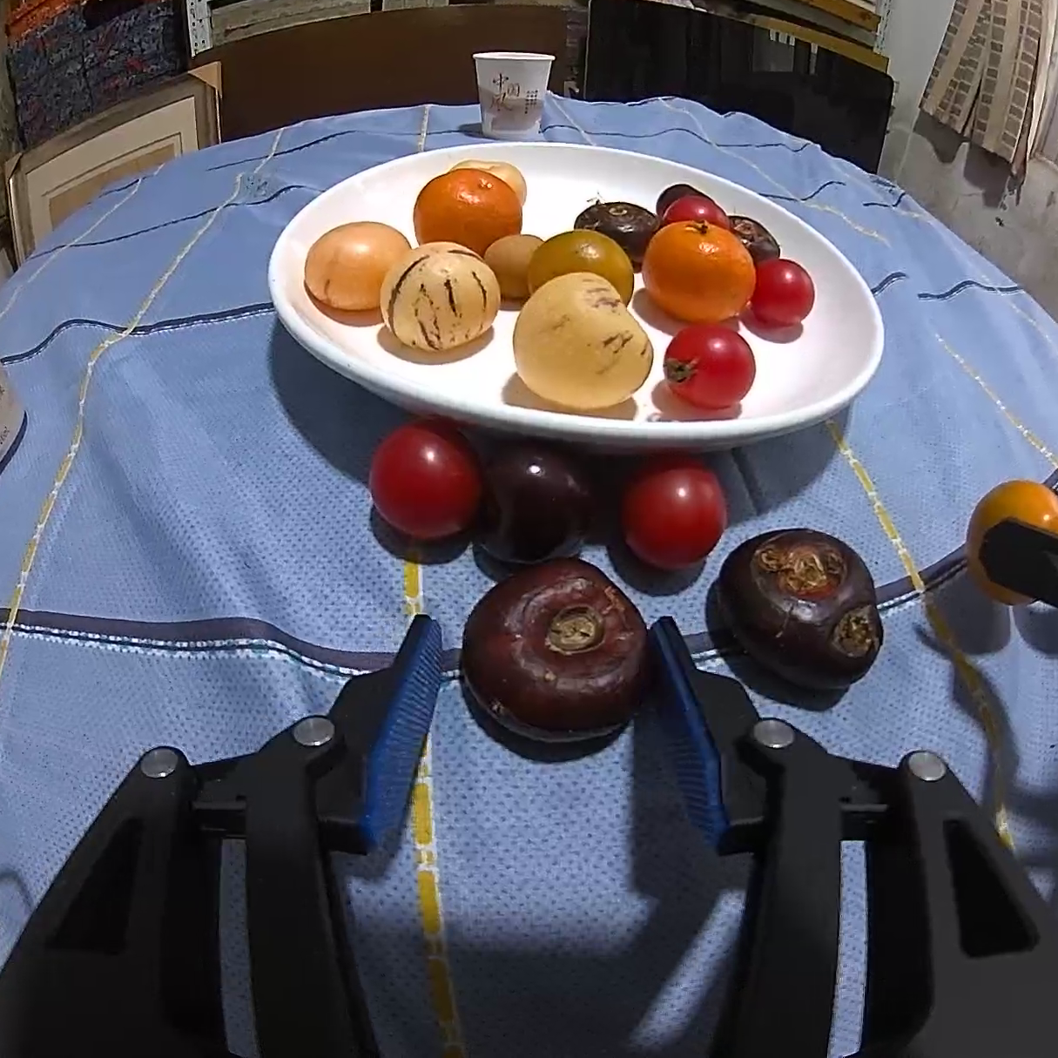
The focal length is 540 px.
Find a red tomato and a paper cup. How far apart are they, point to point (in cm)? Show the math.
Red tomato: pixel (427, 486), depth ≈ 12.8 cm
Paper cup: pixel (514, 81), depth ≈ 35.6 cm
Gap in the image plane ≈ 35.5 cm
Depth gap = 35.6 - 12.8 = 22.8 cm
Total distance = √(gap in the image plane² + depth gap²) = √(35.5² + 22.8²) = 42.2 cm
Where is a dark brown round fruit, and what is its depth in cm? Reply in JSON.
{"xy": [799, 608], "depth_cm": 11.4}
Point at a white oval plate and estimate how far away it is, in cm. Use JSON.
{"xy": [818, 364], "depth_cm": 18.3}
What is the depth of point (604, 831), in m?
0.100
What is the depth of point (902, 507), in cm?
16.4
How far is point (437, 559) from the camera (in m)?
0.140
